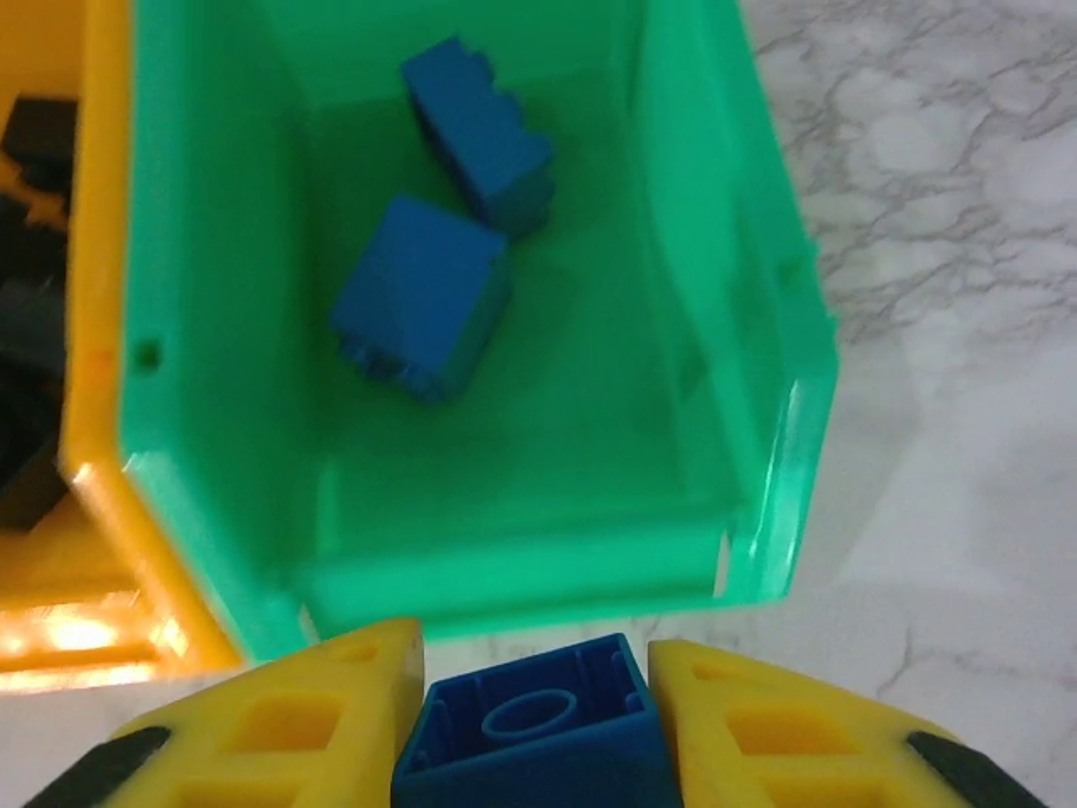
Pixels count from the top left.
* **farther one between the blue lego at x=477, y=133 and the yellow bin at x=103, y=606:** the blue lego
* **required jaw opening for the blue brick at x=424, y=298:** 1.5 inches
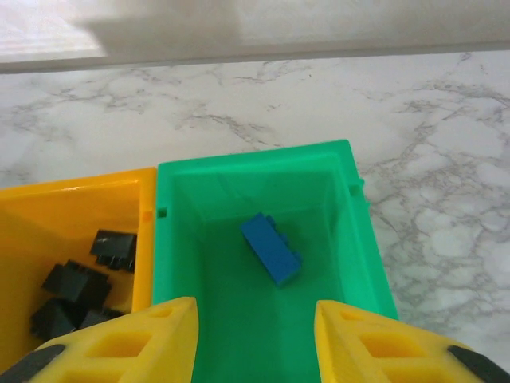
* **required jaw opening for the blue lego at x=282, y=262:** 0.9 inches
